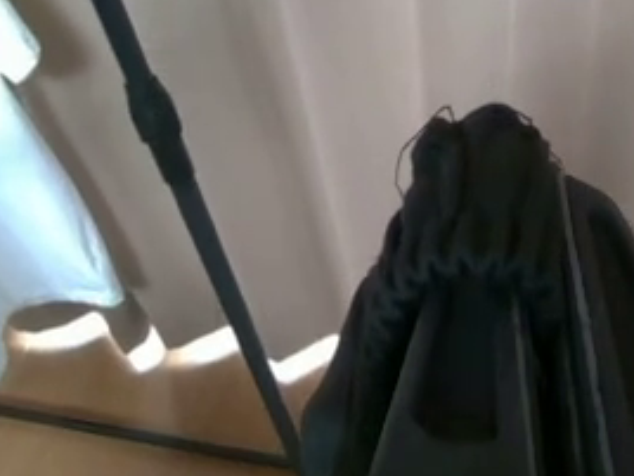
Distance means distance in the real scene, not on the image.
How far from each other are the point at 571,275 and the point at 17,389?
5.030ft

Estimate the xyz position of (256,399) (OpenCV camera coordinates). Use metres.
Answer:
(-0.098, 0.283, 1.412)

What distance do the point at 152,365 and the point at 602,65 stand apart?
3.325 ft

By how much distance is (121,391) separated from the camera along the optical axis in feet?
4.801

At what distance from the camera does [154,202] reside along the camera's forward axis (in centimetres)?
121.7

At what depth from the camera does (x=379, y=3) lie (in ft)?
2.769

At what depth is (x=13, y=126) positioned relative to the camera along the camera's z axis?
0.968 meters

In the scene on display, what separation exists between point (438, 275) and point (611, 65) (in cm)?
76.4

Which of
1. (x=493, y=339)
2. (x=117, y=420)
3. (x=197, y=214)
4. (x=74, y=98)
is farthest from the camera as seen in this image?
(x=117, y=420)

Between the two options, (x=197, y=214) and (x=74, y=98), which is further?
(x=74, y=98)

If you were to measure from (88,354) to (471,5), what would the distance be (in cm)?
105.0

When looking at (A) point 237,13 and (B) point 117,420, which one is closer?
(A) point 237,13

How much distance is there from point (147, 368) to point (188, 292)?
0.686 feet

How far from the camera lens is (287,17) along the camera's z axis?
0.816 metres

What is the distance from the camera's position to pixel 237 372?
4.767ft

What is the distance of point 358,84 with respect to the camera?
906mm

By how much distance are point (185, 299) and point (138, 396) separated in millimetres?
206

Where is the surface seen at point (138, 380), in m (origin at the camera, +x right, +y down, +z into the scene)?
(-0.307, 0.253, 1.475)

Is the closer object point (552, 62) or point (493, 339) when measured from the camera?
point (493, 339)

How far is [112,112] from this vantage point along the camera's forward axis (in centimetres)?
109.2

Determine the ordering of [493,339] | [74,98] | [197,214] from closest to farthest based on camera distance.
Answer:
[493,339] → [197,214] → [74,98]

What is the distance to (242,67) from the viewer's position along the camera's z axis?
0.971 meters

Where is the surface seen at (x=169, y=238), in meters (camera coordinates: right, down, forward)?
(-0.220, 0.000, 1.270)
